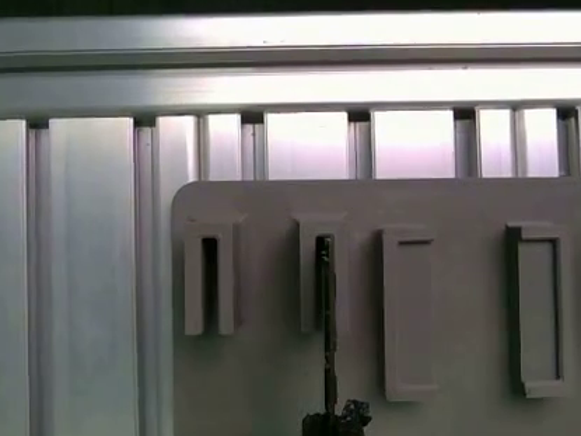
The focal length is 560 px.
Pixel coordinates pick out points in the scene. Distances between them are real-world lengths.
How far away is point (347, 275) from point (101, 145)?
101 millimetres

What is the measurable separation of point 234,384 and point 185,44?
12.4 centimetres

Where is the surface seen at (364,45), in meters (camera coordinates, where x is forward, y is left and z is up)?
(0.204, -0.028, 0.064)

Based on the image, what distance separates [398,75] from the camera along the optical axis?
0.206 m

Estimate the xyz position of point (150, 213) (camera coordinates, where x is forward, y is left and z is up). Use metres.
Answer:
(0.203, 0.051, 0.002)

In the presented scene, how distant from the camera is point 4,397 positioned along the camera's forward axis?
201 millimetres

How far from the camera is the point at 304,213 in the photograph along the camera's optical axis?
19.8 centimetres

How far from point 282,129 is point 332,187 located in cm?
2.9

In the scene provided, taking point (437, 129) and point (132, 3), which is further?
point (132, 3)

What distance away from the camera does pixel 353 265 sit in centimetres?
19.7

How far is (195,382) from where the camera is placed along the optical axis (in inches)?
7.78

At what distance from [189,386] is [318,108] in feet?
0.362

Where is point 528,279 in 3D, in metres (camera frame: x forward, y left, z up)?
(0.191, -0.082, -0.021)

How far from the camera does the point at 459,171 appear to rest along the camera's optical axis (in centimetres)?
20.6

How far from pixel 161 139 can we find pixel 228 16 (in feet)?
0.171

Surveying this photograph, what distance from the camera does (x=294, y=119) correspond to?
204 mm

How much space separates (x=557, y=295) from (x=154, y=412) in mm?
148

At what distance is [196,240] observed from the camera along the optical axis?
17.5 cm

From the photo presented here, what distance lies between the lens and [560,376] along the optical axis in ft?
0.617

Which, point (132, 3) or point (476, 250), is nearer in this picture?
point (476, 250)
